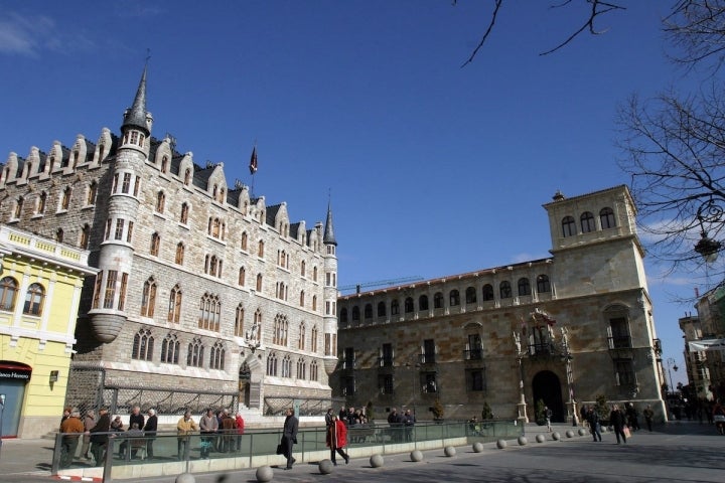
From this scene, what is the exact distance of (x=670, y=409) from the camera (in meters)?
44.2

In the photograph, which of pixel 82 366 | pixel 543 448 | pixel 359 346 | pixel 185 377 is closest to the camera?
pixel 543 448

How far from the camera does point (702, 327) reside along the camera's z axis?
71312 mm

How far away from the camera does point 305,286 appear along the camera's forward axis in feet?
149

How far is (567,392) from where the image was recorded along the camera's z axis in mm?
38875

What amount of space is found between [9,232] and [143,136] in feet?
34.5

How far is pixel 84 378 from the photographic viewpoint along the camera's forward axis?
24969 mm

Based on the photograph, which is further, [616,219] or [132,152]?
[616,219]

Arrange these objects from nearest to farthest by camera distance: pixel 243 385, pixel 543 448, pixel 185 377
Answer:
pixel 543 448, pixel 185 377, pixel 243 385

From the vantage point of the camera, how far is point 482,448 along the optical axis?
67.4 feet

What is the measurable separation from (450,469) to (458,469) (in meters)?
0.23

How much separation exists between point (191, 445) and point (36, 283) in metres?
13.3

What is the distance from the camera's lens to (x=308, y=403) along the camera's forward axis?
41.9m

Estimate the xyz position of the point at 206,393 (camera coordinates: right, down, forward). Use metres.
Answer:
(-9.58, 9.39, 30.94)

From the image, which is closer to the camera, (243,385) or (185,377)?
(185,377)

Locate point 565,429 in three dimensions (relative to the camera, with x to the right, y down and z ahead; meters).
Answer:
(13.32, 12.33, 33.00)

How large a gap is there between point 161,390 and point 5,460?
13755 mm

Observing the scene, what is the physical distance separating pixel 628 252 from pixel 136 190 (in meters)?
35.3

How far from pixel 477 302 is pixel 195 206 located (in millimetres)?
25806

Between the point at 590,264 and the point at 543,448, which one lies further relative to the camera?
the point at 590,264

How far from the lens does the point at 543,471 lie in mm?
13258

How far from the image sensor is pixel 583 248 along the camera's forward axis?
4103 cm

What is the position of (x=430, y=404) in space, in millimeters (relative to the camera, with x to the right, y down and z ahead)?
(6110, 14619, 45188)
